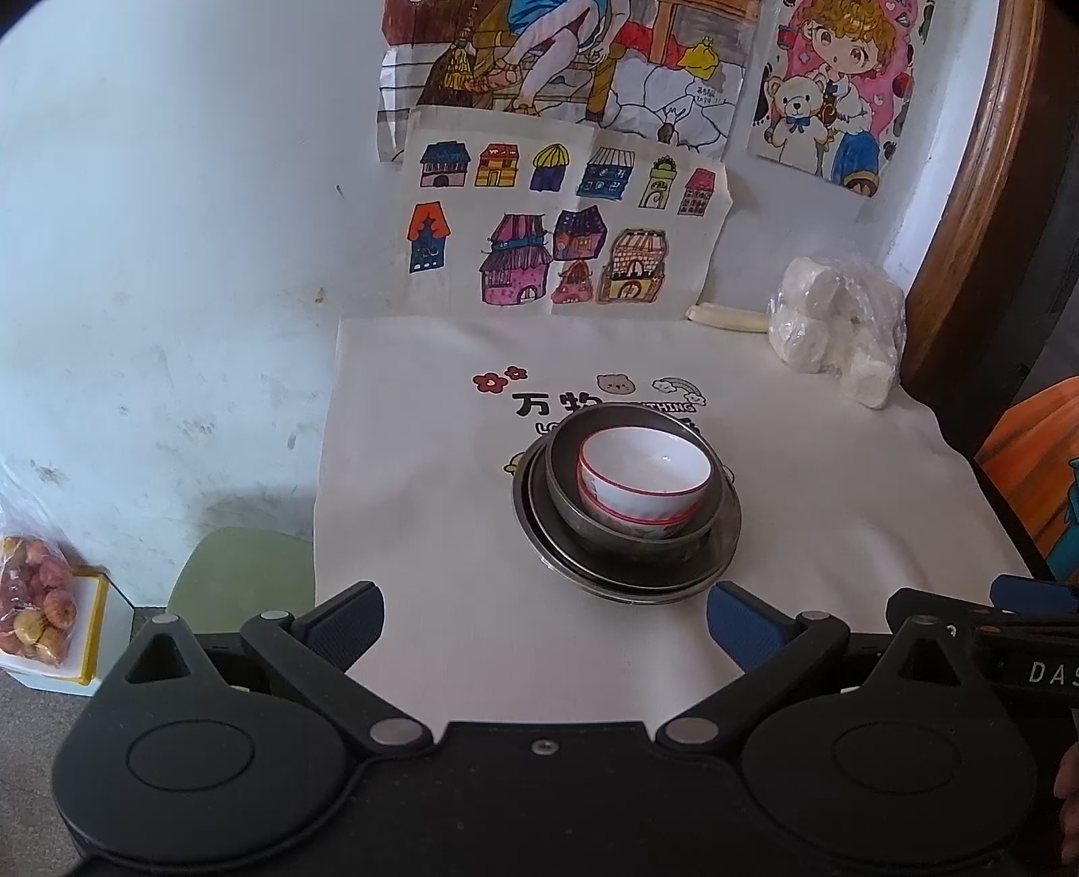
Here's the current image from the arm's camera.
the grey metal bowl at column 560, row 455, width
Answer:
approximately 12.3 centimeters
Between the green stool at column 241, row 573 and the white ceramic bowl at column 642, row 473, how far is it?
Answer:
approximately 53.2 centimeters
Which is nearer in depth, the grey metal bowl at column 560, row 455 or the green stool?
Answer:
the grey metal bowl
